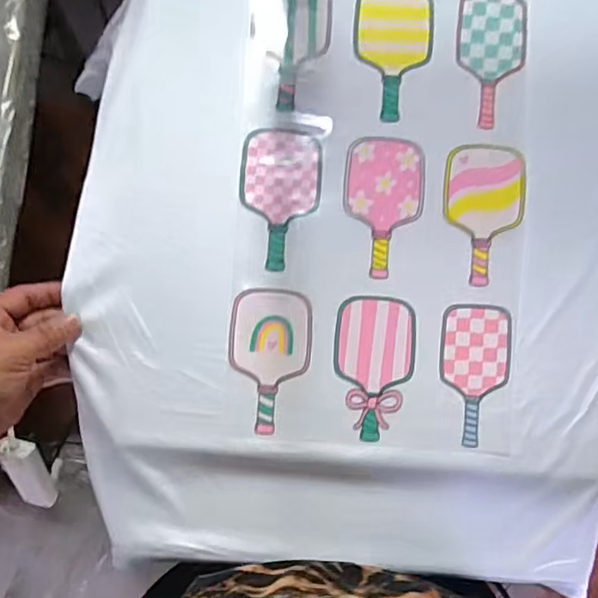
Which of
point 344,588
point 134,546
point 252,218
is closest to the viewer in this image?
point 344,588

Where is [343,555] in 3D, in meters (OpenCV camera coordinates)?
(0.038, 0.219, 0.455)

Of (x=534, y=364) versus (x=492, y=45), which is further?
(x=492, y=45)

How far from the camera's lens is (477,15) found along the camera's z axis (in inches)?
22.03

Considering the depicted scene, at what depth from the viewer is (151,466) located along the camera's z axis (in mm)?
450

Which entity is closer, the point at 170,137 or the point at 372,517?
the point at 372,517

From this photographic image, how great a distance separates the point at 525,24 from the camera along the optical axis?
55.9 centimetres

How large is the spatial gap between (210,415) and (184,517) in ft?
0.289

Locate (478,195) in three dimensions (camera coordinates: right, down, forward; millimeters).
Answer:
(150, -78, 517)

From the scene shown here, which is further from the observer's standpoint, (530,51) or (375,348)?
(530,51)

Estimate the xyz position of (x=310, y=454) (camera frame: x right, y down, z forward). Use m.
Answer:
(0.010, 0.131, 0.461)

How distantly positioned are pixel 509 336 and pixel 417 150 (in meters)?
0.175

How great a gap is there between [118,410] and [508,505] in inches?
13.05

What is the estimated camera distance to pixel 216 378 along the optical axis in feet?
1.553

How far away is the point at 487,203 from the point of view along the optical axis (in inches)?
20.28

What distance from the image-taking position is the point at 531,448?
462 mm

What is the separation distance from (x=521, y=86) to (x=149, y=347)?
0.385 m

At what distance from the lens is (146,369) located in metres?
0.473

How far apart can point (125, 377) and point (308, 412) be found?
0.152 m

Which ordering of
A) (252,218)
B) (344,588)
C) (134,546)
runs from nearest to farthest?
1. (344,588)
2. (134,546)
3. (252,218)

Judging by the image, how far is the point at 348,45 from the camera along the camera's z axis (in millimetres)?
549

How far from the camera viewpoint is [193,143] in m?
0.523

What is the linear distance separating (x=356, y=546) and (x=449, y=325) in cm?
20.2
